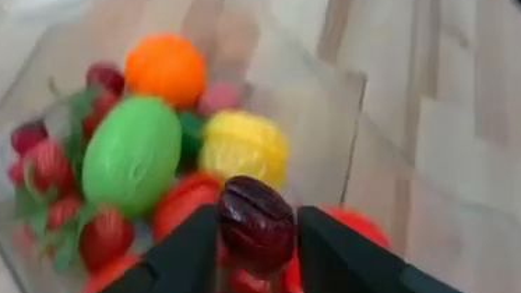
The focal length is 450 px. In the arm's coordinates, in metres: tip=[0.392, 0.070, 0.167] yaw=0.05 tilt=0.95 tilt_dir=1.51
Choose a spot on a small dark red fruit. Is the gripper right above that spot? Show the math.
Small dark red fruit: pixel (254, 222)
Going straight down, the gripper lands at: (259, 224)
Error right in the picture ≈ -0.001 m
Error up in the picture ≈ 0.001 m
Picture right, in the arm's axes = (cos(yaw), sin(yaw)) = (cos(0.05), sin(0.05)) = (0.999, 0.050)
Picture up, in the arm's axes = (-sin(yaw), cos(yaw)) = (-0.050, 0.999)
Move = error right × picture right + error up × picture up = -0.001 × (0.999, 0.050) + 0.001 × (-0.050, 0.999) = (-0.001, 0.001) m
Goal = tip + move = (0.392, 0.070) + (-0.001, 0.001) = (0.391, 0.071) m
Length of the move = √((-0.001)² + 0.001²) = 0.001 m
Lined up (within 0.02 m)? 0.001 < 0.02, so yes
